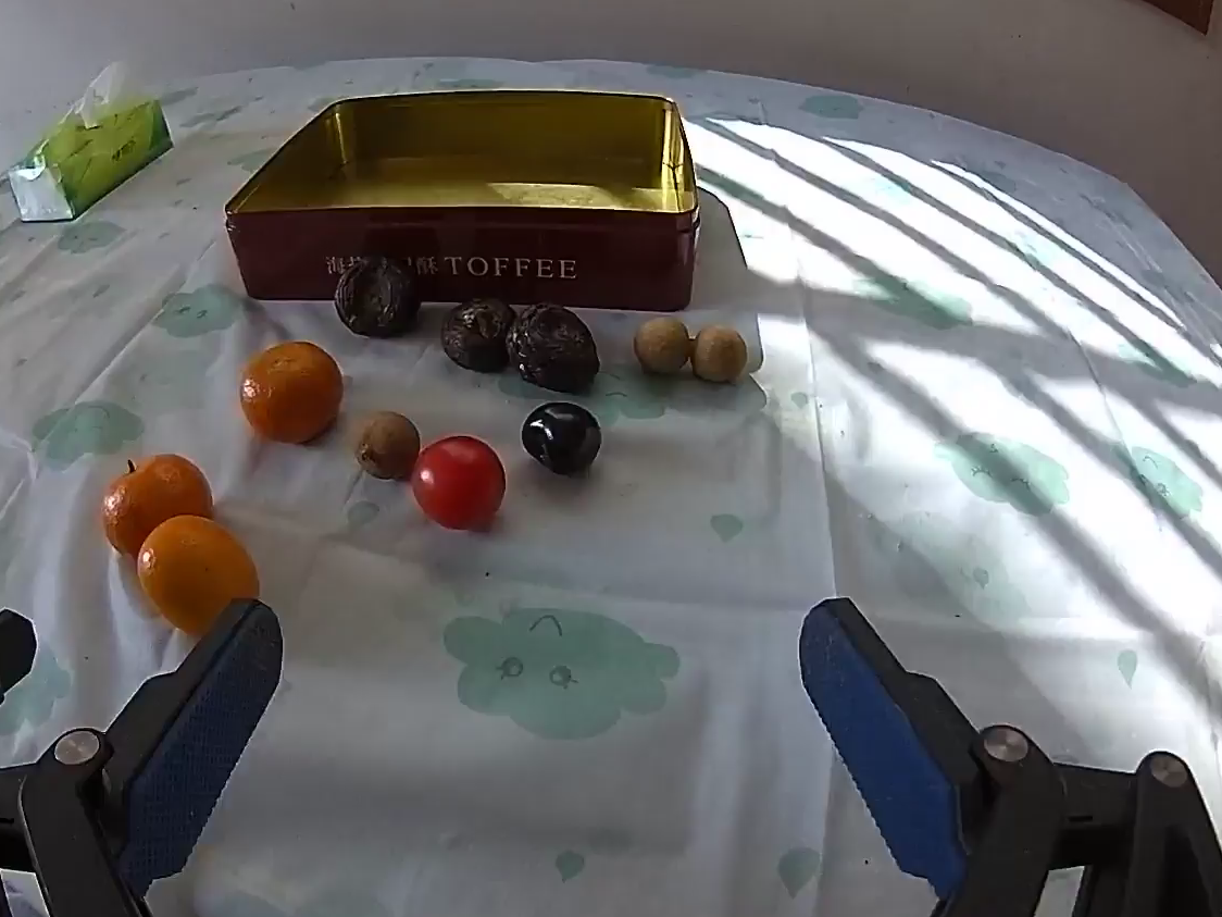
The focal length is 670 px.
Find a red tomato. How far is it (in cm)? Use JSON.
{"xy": [457, 475], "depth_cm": 21.0}
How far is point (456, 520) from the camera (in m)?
0.212
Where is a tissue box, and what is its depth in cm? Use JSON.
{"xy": [76, 161], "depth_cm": 41.7}
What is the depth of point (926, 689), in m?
0.077
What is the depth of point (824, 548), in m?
0.213
